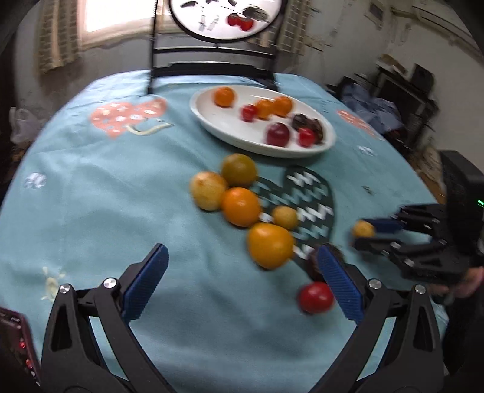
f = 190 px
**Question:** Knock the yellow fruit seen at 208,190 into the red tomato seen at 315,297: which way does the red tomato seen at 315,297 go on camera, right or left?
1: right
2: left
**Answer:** 1

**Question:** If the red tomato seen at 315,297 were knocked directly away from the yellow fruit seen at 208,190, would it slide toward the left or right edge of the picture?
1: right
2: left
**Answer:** 1

